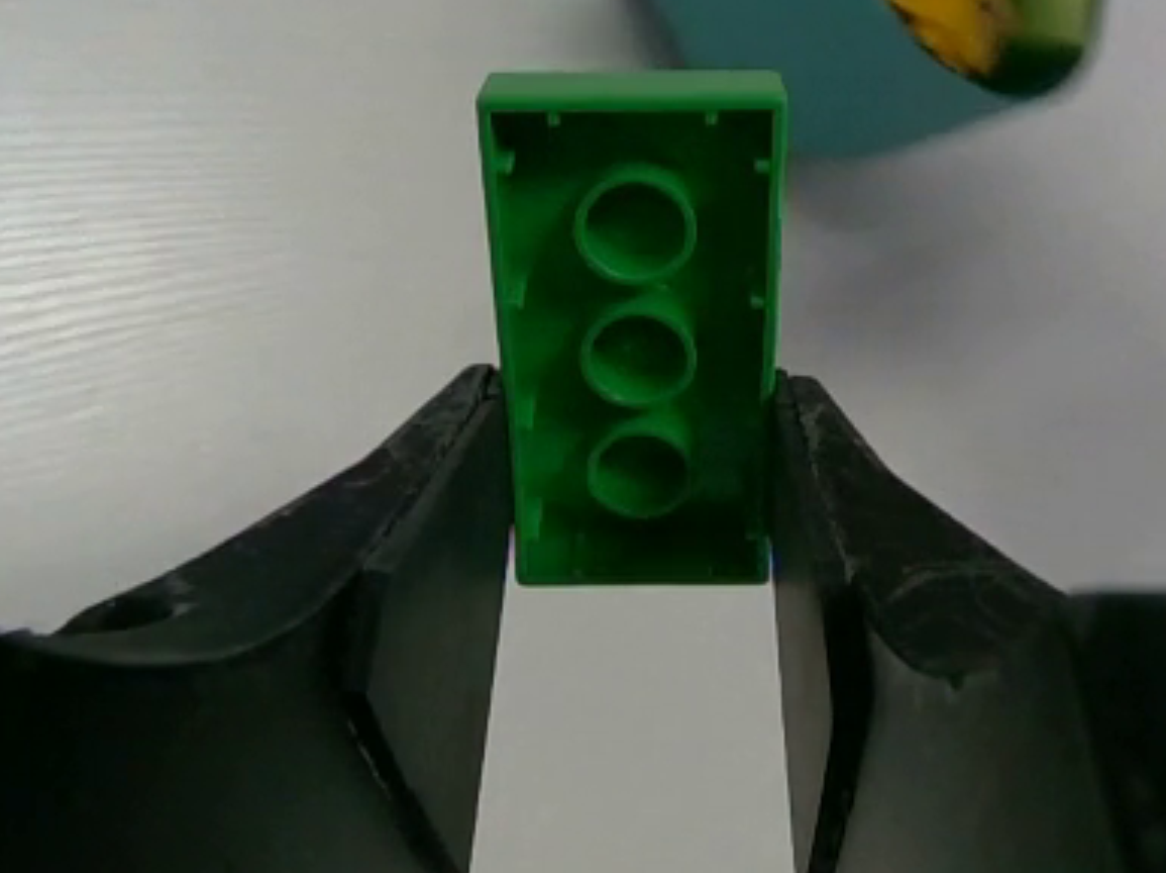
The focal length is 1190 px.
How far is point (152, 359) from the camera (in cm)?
27.2
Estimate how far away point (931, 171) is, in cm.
47.7
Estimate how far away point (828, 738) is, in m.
0.083
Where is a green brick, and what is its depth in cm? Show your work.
Pixel: (631, 180)
Opposite edges: (498, 329), (773, 325)
Size in the image = sqrt((773 - 498)^2 + (329 - 325)^2) = 275 px
True size ≈ 3.1 cm
Depth = focal length * true size / size in the image = 1190 * 3.1 / 275 = 13.4 cm
